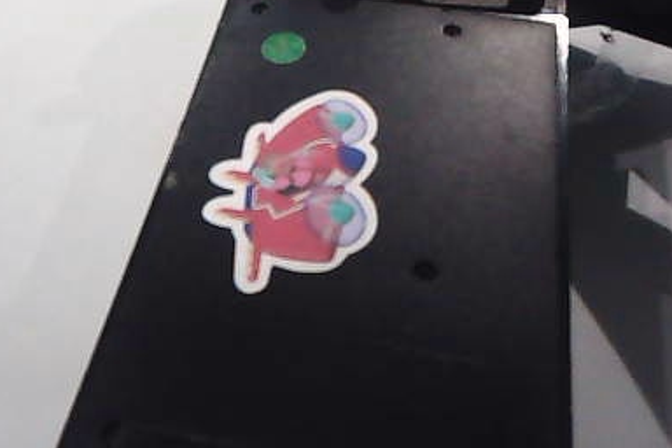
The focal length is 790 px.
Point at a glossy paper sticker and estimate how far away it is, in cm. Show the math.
Pixel: (298, 210)
Endpoints: (226, 227), (377, 156)
Size in the image = √((377 - 226)² + (227 - 156)²) = 167 px
Real size ≈ 3.4 cm
Depth = focal length · real size / size in the image = 790 · 3.4 / 167 = 16.1 cm
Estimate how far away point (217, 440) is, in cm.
12.5
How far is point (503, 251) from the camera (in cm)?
14.7
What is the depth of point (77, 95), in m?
0.207
